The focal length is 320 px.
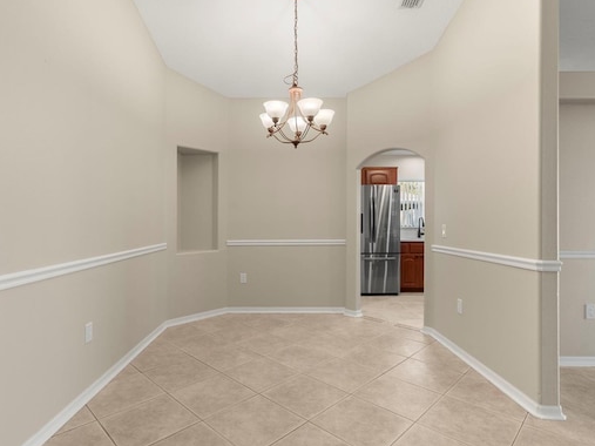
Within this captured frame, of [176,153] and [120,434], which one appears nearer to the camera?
[120,434]

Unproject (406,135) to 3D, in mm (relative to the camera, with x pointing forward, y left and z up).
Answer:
(3650, -1203, 976)

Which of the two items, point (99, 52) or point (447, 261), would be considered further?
point (447, 261)

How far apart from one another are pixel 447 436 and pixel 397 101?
320 cm

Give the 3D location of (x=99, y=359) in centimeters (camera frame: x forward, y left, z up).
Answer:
(217, 139, -96)

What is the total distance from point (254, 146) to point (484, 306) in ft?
10.2

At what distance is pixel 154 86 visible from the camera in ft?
10.3

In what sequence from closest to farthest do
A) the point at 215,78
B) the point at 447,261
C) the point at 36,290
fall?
the point at 36,290 → the point at 447,261 → the point at 215,78

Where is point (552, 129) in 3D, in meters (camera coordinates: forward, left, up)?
(2.00, -1.51, 0.56)

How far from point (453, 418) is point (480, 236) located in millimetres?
1340

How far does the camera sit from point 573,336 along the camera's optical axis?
9.03 feet

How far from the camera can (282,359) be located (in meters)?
2.73

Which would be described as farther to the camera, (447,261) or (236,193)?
(236,193)

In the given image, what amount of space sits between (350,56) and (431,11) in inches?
33.5

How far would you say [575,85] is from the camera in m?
2.60

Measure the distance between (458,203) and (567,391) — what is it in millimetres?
1523

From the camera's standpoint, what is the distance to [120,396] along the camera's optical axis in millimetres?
2070

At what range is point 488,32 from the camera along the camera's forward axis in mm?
2462

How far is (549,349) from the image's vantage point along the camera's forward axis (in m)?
2.01

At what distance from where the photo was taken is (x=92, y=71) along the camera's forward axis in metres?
2.06

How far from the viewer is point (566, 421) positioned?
1943 millimetres

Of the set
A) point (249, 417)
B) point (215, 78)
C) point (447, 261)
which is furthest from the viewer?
point (215, 78)

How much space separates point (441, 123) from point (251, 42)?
2026mm
